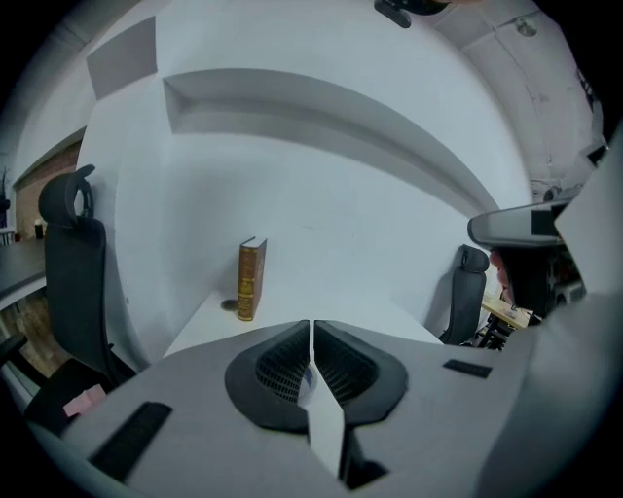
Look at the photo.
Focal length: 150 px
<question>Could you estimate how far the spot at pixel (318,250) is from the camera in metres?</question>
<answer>Estimated at 0.540 m.</answer>
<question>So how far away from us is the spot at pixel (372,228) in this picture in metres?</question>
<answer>Its depth is about 0.562 m.</answer>
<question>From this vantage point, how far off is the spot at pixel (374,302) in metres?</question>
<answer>Approximately 0.629 m.</answer>
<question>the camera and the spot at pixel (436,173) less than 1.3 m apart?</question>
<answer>yes</answer>
